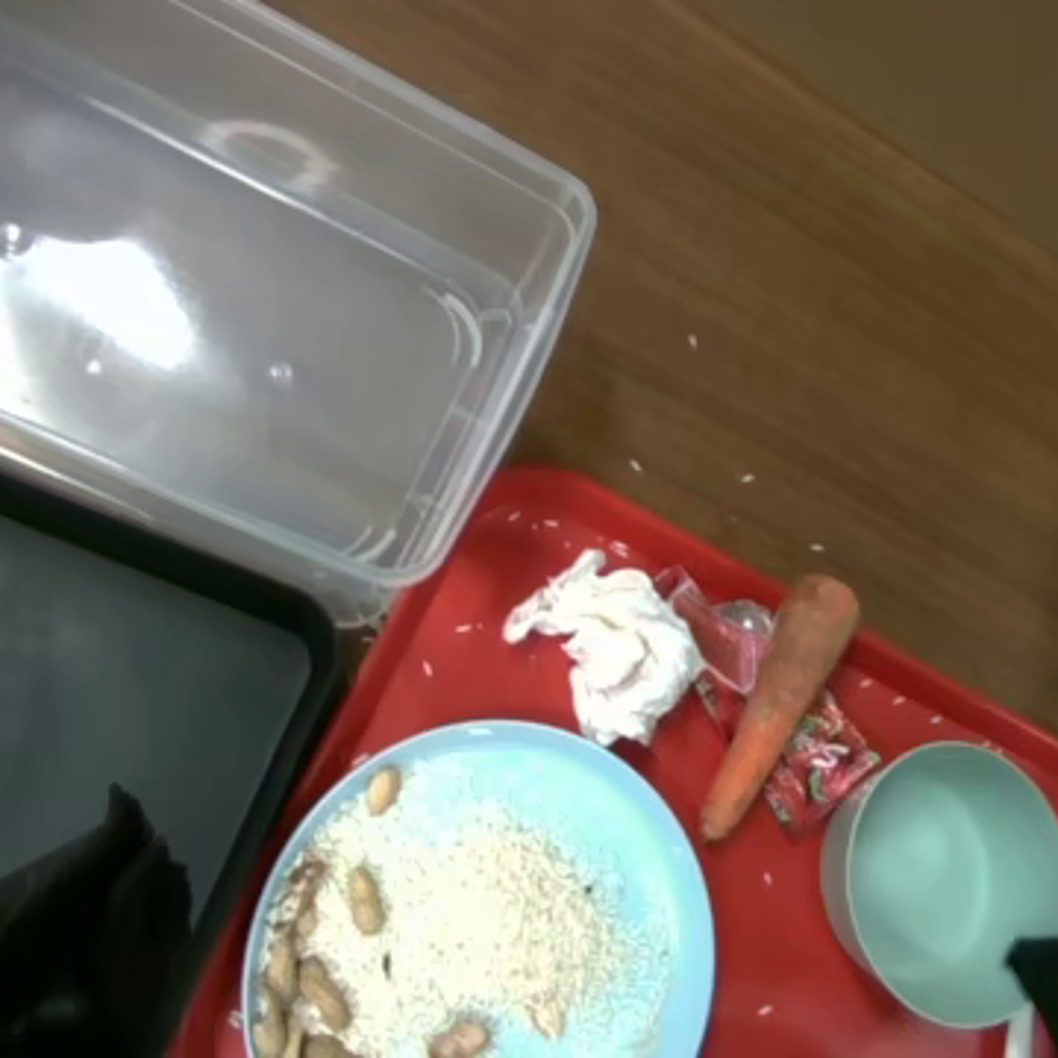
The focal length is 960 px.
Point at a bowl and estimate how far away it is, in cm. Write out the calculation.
Position in the image: (947, 880)
Edge pixels: (868, 971), (1043, 796)
Span in the image = √((1043 - 868)² + (971 - 796)²) = 247 px
Actual span ≈ 11.4 cm
Distance = focal length × actual span / span in the image = 960 × 11.4 / 247 = 44.3 cm
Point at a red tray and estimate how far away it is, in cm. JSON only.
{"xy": [797, 1000], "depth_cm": 42.6}
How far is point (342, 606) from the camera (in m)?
0.384
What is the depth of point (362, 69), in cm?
36.5
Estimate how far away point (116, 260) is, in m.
0.418
